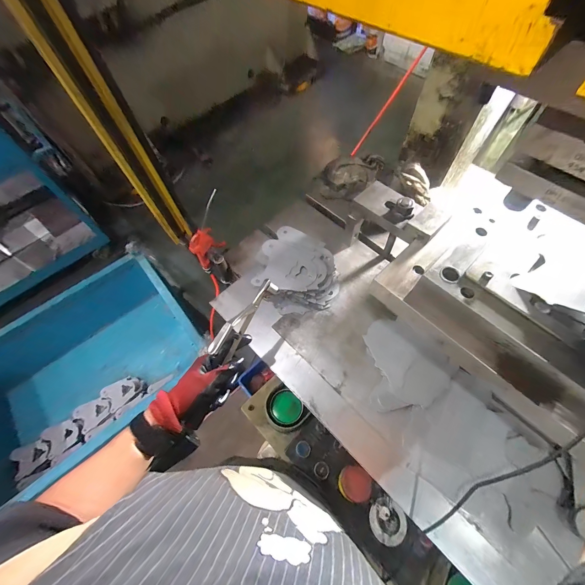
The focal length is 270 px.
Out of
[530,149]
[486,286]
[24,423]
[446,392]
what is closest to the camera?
[530,149]

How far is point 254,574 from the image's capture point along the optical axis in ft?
0.663

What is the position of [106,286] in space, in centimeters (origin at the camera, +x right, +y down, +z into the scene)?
(-94.7, -3.1, 138.8)

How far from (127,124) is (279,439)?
647 millimetres

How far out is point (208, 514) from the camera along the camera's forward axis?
24.6 cm

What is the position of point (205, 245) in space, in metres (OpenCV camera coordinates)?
(-0.210, -0.114, 0.657)

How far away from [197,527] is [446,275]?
44.3 centimetres

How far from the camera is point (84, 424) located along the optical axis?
1.234m

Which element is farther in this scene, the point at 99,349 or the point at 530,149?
the point at 99,349

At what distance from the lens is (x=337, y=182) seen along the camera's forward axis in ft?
2.597

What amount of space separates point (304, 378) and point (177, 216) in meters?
0.468

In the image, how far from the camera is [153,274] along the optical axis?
1316mm

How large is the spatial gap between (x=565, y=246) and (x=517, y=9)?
1.493 ft

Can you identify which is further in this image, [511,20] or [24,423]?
[24,423]

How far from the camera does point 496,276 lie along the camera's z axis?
1.369ft

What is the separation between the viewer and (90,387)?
1.490m

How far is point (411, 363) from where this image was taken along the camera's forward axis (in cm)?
54.5

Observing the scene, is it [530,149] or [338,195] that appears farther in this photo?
[338,195]

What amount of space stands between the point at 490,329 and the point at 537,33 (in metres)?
0.374

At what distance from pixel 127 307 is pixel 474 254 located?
1.651m

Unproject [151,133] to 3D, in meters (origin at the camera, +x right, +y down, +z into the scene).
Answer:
(-1.163, -1.310, 2.245)

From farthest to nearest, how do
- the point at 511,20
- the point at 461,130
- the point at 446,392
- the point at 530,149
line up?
the point at 461,130 > the point at 446,392 > the point at 530,149 > the point at 511,20

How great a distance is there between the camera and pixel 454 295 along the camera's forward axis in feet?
1.355
